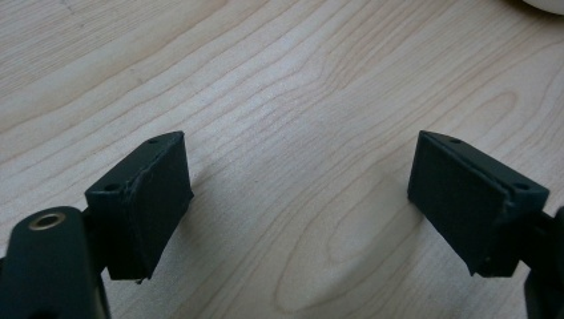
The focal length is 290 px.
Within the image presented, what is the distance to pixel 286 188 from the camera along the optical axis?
0.350ft

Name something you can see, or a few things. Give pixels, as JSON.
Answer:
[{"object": "bin", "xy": [546, 4]}]

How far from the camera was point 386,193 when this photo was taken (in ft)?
0.350

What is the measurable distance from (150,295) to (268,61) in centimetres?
10.2

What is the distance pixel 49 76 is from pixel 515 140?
7.75 inches

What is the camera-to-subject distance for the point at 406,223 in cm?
10.2

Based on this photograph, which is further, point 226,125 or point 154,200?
point 226,125

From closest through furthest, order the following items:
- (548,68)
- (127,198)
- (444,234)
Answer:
1. (127,198)
2. (444,234)
3. (548,68)

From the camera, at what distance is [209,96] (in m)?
0.121

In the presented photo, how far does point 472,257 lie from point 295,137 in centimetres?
6.9

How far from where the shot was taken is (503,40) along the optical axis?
0.456ft

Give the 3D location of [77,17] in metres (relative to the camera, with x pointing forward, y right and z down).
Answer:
(0.137, -0.098, -0.068)

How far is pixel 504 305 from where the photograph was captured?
9.2 cm

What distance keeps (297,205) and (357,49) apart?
0.079 metres

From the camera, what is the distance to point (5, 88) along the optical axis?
11.9 cm

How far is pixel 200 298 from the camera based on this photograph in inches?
3.60

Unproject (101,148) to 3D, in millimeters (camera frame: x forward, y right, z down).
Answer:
(110, -69, -4)

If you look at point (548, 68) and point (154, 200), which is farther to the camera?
point (548, 68)
